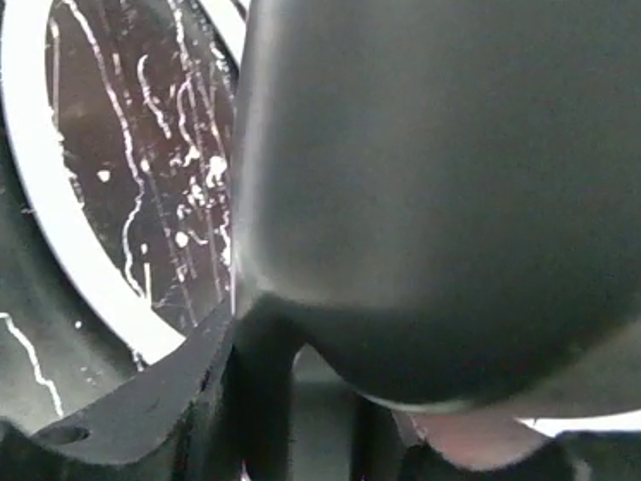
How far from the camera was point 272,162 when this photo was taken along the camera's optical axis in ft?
0.297

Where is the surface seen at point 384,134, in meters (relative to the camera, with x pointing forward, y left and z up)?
(0.074, -0.007, 0.012)

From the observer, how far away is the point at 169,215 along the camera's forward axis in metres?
0.296

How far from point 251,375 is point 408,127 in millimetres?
52

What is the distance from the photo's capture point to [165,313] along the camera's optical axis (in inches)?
10.89

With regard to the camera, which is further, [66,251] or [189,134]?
[189,134]

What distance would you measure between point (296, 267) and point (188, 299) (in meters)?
0.211

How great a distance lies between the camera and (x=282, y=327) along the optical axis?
0.094 meters

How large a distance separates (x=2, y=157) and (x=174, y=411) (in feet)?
0.570

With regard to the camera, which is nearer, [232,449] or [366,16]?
[366,16]

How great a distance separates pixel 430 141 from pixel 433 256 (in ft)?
0.040

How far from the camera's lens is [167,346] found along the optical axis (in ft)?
0.821

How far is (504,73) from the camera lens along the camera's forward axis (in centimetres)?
6.2

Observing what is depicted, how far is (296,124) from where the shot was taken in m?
0.086

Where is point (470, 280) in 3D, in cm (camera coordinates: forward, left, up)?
(6.8, -1.5, -0.4)

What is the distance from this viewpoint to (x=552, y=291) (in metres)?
0.061

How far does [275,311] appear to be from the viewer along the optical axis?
94 millimetres

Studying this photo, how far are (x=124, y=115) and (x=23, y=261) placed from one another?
0.296ft

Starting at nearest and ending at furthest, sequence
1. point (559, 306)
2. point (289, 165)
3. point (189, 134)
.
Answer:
1. point (559, 306)
2. point (289, 165)
3. point (189, 134)

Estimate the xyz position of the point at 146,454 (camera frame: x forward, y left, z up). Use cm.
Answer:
(6.5, 1.7, -2.1)

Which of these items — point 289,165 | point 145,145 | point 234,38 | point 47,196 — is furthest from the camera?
point 234,38

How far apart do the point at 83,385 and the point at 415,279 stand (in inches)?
7.35

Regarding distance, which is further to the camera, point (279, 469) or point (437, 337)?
point (279, 469)
